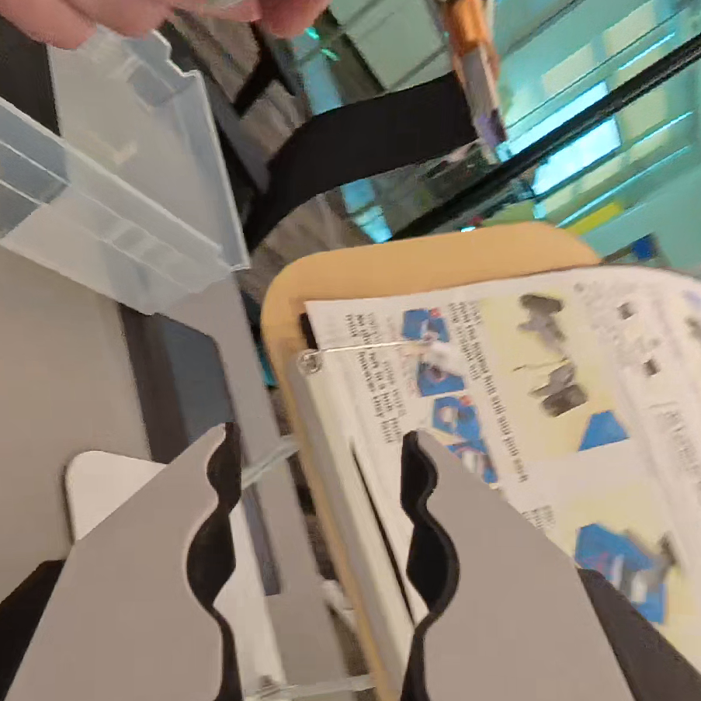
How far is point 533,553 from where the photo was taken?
0.09 meters

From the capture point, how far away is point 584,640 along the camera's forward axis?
2.98 inches

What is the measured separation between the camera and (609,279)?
1.448 ft

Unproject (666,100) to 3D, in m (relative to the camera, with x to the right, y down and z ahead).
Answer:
(2.449, -1.801, 5.633)

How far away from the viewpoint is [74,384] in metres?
0.43

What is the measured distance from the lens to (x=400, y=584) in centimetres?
29.2

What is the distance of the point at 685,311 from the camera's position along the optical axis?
1.554ft

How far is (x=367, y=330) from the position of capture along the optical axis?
37.0 cm

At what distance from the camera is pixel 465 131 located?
140.8 centimetres

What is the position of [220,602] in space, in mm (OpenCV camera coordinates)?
(-95, 186, 422)

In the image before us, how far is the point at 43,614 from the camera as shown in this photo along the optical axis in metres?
0.08
